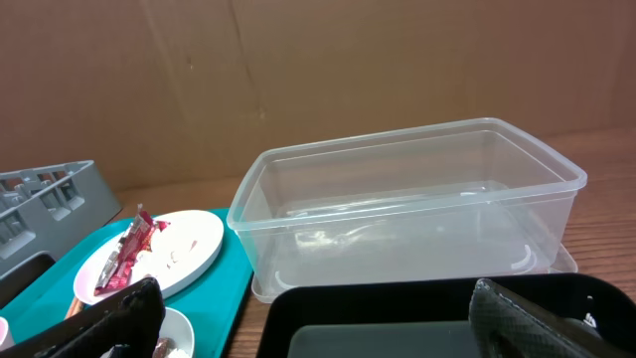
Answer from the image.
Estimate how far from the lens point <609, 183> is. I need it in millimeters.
That's 414 mm.

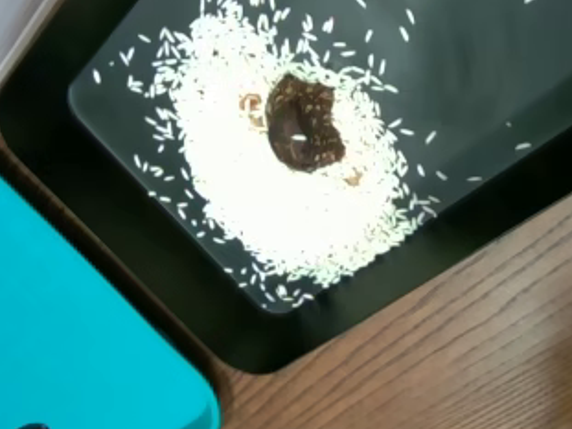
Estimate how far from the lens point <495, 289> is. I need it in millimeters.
That's 292 mm.

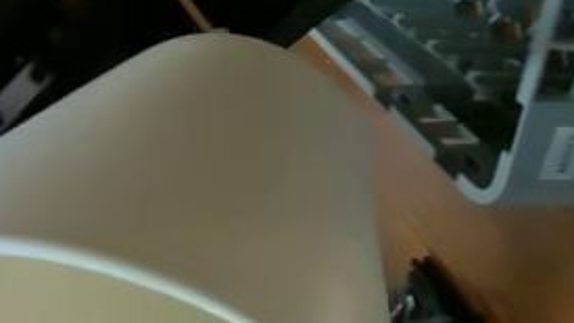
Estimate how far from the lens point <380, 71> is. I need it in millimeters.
That's 522 mm.

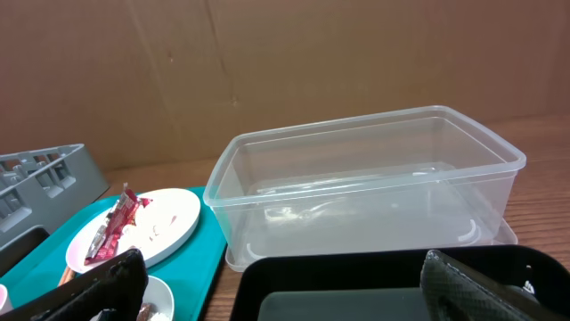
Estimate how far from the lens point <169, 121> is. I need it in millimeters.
That's 631 mm.

